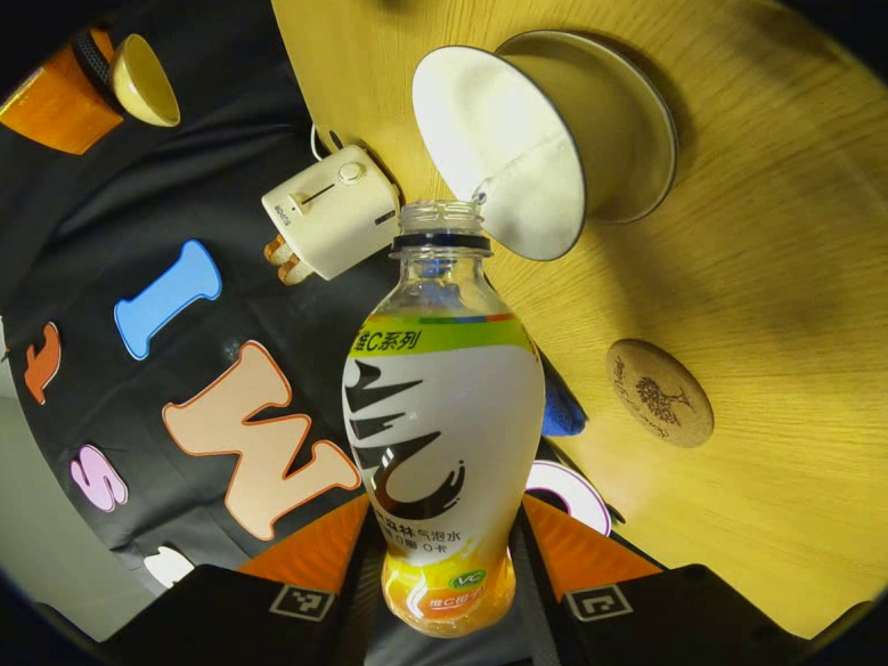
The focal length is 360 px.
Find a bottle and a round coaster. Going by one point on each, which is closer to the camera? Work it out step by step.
Bottle: at (442, 366), depth ~ 8.2 cm
Round coaster: at (675, 425), depth ~ 22.2 cm
Comparison: 8.2 < 22.2
Answer: bottle
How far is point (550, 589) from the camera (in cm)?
6.6
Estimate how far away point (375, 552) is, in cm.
9.4
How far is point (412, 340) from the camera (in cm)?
8.6
